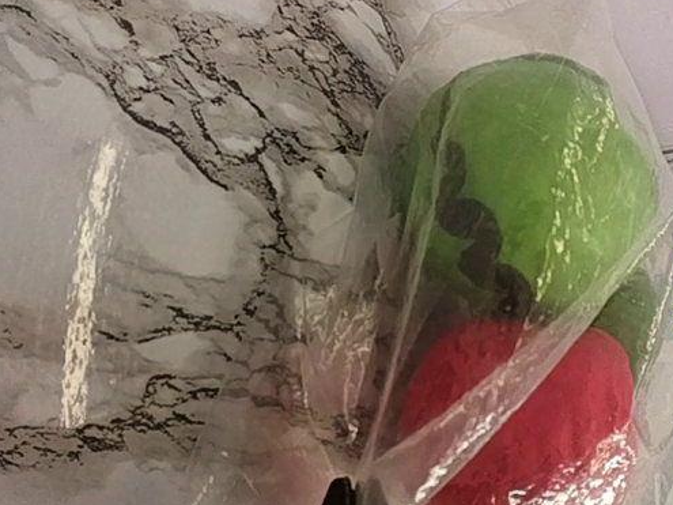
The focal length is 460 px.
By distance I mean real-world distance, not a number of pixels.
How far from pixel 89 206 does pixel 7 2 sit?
0.050 meters

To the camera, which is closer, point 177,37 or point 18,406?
point 18,406

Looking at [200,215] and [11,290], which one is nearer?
[11,290]

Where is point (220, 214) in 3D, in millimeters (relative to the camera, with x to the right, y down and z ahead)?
(-27, -9, 105)

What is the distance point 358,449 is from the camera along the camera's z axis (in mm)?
127

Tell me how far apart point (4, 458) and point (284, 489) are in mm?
69

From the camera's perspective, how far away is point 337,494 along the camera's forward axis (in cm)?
8.1

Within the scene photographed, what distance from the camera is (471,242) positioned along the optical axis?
0.097 meters

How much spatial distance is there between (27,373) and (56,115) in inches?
2.01

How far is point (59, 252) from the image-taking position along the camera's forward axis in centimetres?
7.8

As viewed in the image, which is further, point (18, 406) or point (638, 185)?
point (638, 185)

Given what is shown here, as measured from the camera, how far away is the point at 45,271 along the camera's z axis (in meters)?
0.076

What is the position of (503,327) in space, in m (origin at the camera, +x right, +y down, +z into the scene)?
(0.036, 0.016, 0.094)

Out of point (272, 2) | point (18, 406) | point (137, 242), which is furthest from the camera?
point (272, 2)

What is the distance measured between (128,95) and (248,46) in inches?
1.50

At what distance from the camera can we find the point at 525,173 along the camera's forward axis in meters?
0.093

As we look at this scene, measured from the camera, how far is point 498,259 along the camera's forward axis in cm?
9.4

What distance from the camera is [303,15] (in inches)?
5.05

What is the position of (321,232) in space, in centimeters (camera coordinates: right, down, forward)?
(-0.4, -0.6, 12.6)

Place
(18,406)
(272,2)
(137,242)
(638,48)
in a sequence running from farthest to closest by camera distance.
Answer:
(638,48), (272,2), (137,242), (18,406)

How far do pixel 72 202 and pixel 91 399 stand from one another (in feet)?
0.129

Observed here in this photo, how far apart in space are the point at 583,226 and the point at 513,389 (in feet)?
0.132

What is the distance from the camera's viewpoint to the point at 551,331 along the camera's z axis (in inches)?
3.70
